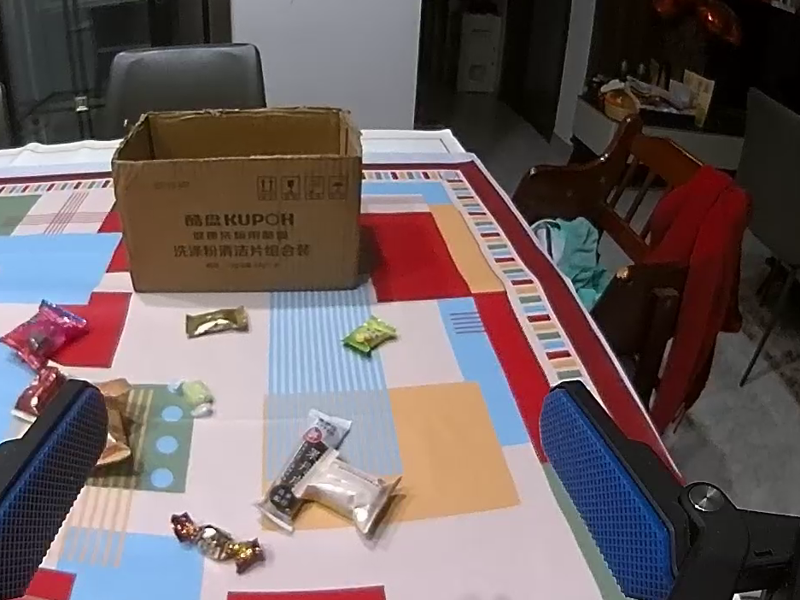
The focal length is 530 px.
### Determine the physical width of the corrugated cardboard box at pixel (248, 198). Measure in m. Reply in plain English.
Maybe 0.230m.

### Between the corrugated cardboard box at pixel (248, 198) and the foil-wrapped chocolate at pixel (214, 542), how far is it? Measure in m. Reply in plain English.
Around 0.297m.

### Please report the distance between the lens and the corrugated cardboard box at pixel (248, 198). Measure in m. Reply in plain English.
Roughly 0.480m from the viewpoint.

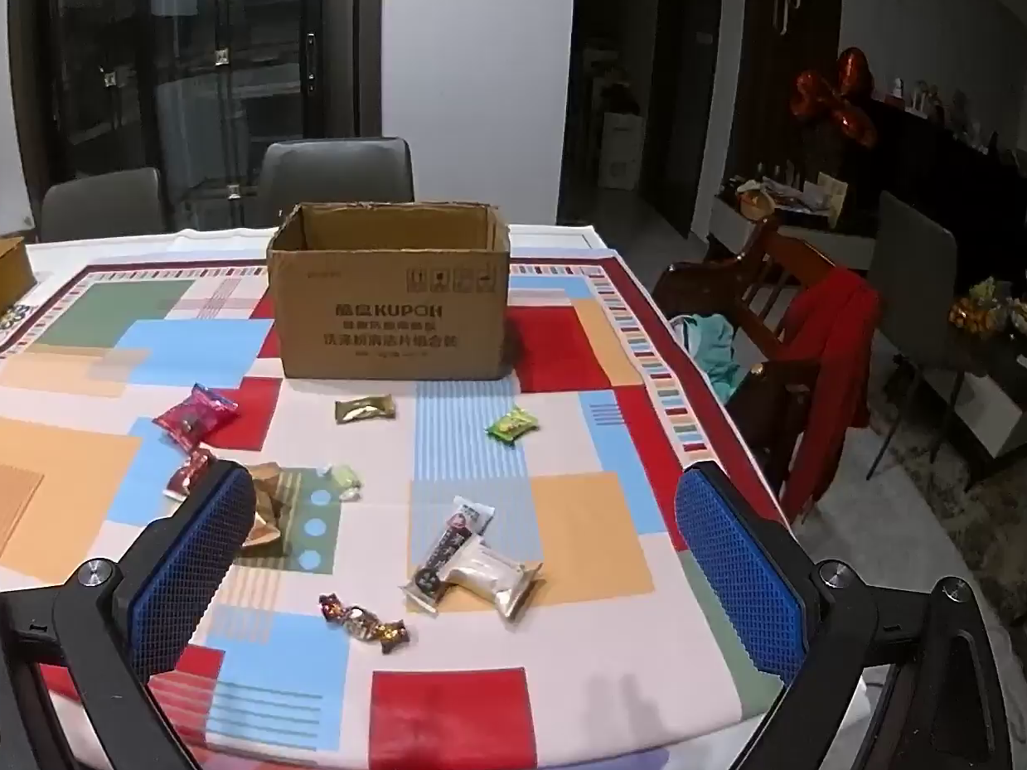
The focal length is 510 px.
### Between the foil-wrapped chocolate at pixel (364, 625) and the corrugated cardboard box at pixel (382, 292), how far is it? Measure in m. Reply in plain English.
Around 0.297m.

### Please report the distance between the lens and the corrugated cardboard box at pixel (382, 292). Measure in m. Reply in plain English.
Roughly 0.481m from the viewpoint.

